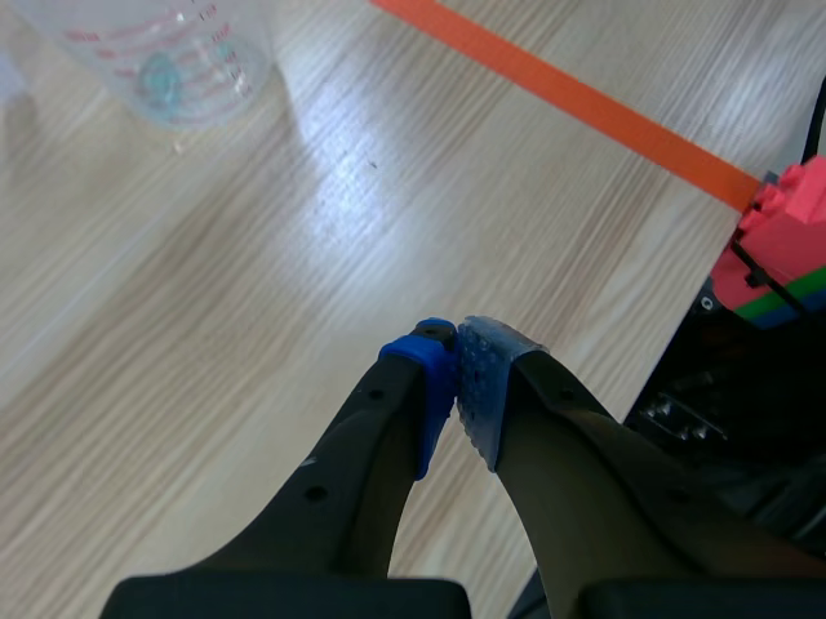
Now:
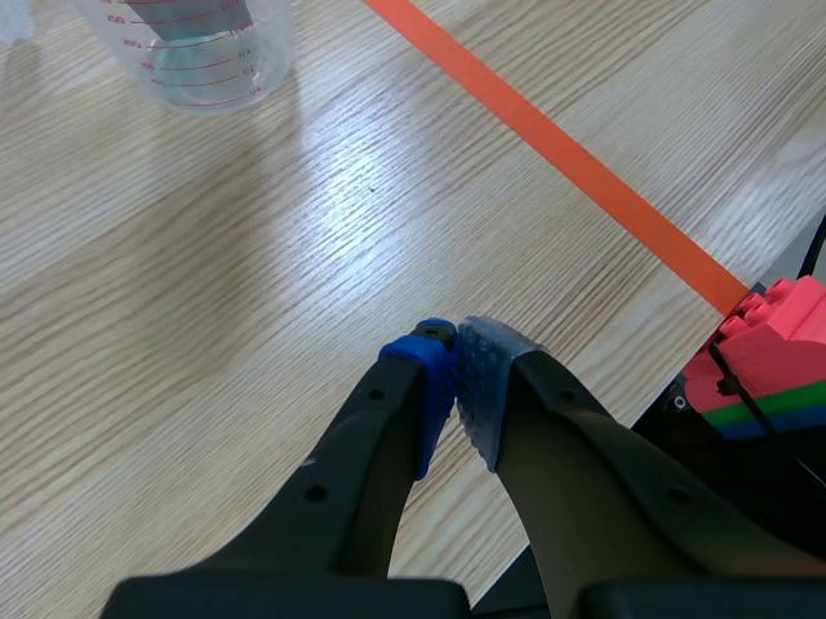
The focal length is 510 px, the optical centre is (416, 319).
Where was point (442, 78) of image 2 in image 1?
[420, 38]
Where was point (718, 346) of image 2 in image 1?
[740, 243]
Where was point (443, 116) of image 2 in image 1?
[430, 76]
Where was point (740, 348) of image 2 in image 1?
[761, 240]
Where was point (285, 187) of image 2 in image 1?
[298, 181]
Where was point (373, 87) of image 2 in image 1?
[357, 62]
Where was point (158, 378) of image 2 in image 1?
[229, 384]
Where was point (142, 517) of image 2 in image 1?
[249, 509]
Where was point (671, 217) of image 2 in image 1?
[673, 126]
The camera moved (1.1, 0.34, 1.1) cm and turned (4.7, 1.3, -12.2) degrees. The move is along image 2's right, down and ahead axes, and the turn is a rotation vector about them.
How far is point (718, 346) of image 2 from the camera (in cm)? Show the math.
Match in image 1: (740, 243)
Lens distortion: small
Without the rotation = (740, 243) rotated by (-4.7, -1.3, 12.2) degrees = (727, 353)
Parallax in x = 727 - 718 = 9 px, too small to triangulate
Depth by eye ≈ 21.7 cm
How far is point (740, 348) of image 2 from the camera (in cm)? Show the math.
Match in image 1: (761, 240)
Lens distortion: small
Without the rotation = (761, 240) rotated by (-4.7, -1.3, 12.2) degrees = (748, 355)
Parallax in x = 748 - 740 = 8 px, too small to triangulate
Depth by eye ≈ 20.8 cm
